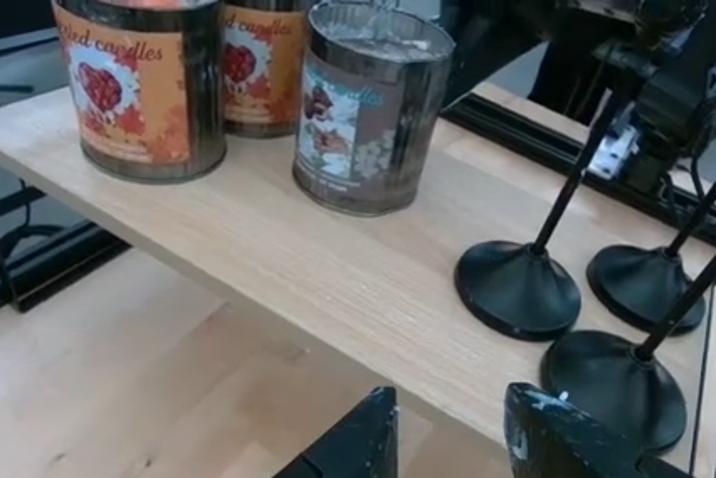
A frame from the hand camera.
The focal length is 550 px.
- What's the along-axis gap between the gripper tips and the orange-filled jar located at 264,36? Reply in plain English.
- Estimated 22.7 centimeters.
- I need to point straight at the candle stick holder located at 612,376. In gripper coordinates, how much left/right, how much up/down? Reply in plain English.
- Move the gripper 8.3 centimeters to the right and 5.3 centimeters down.
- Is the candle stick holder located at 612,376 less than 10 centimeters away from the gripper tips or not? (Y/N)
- N
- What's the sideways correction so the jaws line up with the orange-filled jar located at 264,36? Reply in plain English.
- About 8.3 centimeters to the left, I think.
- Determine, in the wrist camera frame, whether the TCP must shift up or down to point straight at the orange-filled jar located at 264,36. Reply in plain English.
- I'd say up.
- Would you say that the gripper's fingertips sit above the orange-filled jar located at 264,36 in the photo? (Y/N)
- N.
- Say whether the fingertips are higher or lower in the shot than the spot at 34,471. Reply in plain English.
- In the shot, the fingertips appear higher than the spot at 34,471.
